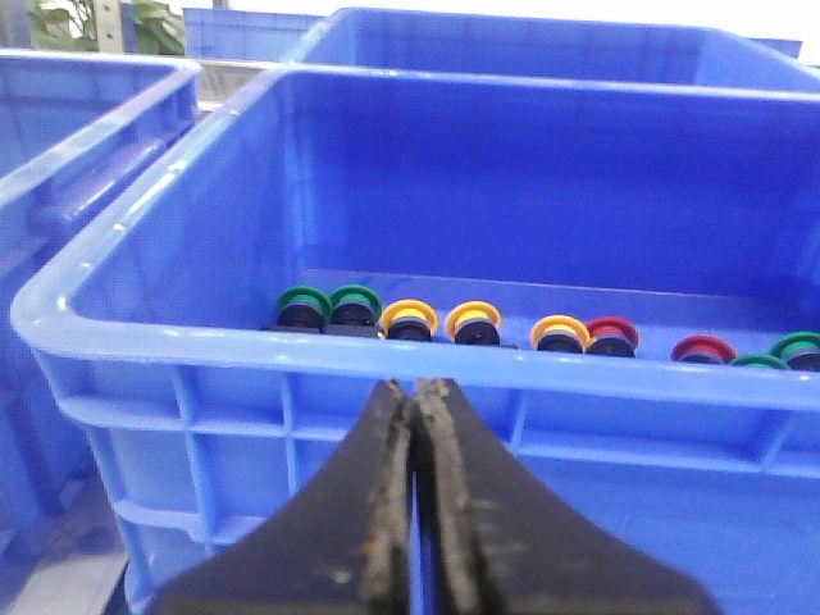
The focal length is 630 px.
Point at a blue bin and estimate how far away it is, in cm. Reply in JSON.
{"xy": [356, 37], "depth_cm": 71.1}
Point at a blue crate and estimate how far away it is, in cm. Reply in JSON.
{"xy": [109, 124], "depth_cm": 31.6}
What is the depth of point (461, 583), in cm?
6.8
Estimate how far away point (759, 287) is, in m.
0.493
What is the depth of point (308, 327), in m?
0.399
